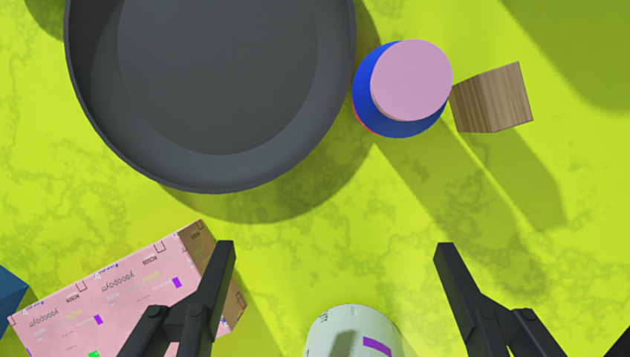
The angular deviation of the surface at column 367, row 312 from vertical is 0 degrees.
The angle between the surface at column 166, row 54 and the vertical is 90 degrees.
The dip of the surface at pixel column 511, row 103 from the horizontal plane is 0 degrees.
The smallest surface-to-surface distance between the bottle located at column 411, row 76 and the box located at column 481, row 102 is 0.018 meters.
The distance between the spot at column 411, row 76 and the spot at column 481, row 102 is 0.069 meters.
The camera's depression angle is 79 degrees.
